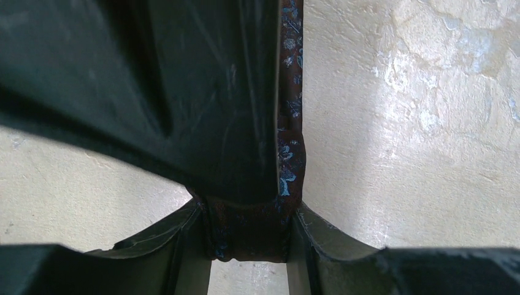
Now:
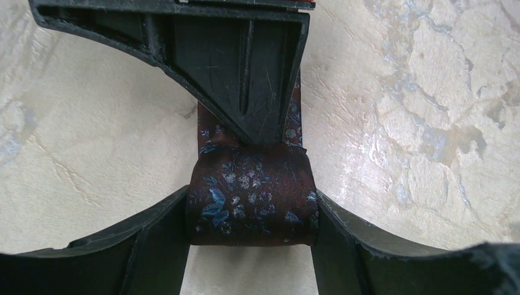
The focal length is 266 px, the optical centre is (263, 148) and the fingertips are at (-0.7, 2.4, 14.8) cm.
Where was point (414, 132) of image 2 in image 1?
[446, 39]
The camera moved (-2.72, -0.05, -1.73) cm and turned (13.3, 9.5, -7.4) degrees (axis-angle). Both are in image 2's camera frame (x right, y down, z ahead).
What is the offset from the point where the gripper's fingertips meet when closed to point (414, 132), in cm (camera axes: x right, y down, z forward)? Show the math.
Same point in image 1: (446, 39)
Lens distortion: small
Corrected for the turn = (446, 39) rotated by (-13.3, -9.5, 7.4) degrees = (387, 130)
Parallax in x = 387 - 414 = -27 px
Pixels from centre = 387 - 263 = 124 px
Depth = (focal length * move right - pixels from centre * move ahead) / parallax = (266 * (-2.72) - 124 * (-1.73)) / (-27) = (-723.52 - (-214.52)) / (-27) = -509 / (-27) = 18.9 cm
Right of the camera ~ 10.9 cm
Down from the camera ~ -1.1 cm
Offset = (right, down, depth) - fingertips = (10.9, -1.1, 18.9) - (-0.7, 2.4, 14.8) = (11.6, -3.5, 4.1) cm
Would the fingertips close on that exact spot? no
